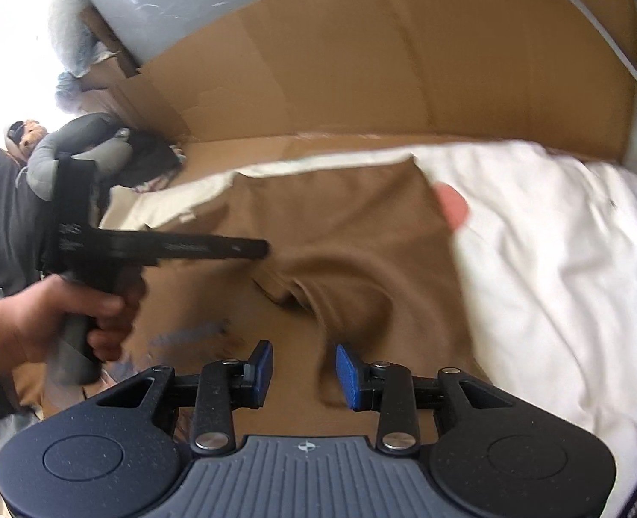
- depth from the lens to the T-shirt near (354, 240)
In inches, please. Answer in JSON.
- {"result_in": 10.2}
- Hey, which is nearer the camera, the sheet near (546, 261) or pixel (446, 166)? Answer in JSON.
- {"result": "sheet near (546, 261)"}
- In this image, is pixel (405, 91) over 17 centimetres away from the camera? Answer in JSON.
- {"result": true}
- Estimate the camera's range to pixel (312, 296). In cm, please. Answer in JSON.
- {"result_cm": 21.7}
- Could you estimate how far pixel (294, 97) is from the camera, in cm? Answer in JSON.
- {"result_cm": 40.0}
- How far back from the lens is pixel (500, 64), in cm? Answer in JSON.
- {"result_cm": 21.6}
